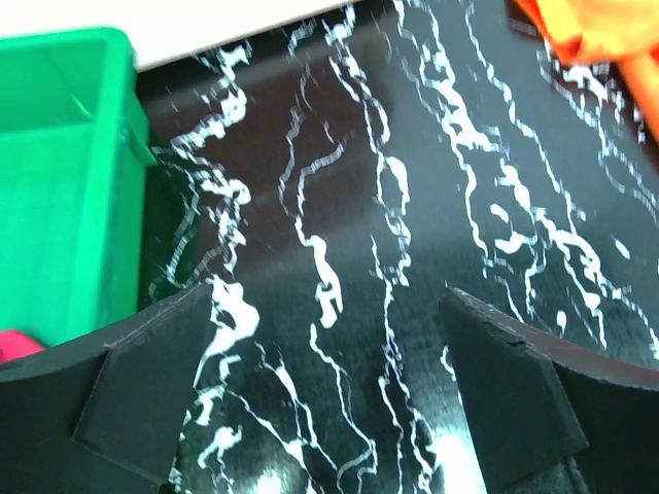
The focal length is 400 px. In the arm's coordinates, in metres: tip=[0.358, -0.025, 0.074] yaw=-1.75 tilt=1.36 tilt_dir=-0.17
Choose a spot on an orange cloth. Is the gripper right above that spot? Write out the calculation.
Orange cloth: pixel (587, 31)
Spot straight below the gripper: (331, 347)
Gap right in the image ≈ 0.177 m
Gap up in the image ≈ 0.213 m
Image right, in the arm's axes = (cos(yaw), sin(yaw)) = (cos(-1.75), sin(-1.75)) = (-0.178, -0.984)
Image up, in the arm's axes = (-sin(yaw), cos(yaw)) = (0.984, -0.178)
Move = gap right × image right + gap up × image up = 0.177 × (-0.178, -0.984) + 0.213 × (0.984, -0.178) = (0.178, -0.212) m
Goal = tip + move = (0.358, -0.025) + (0.178, -0.212) = (0.536, -0.237) m
Distance to move = √(0.178² + (-0.212)²) = 0.277 m
Lined up (within 0.02 m)? 0.277 ≥ 0.02, so no
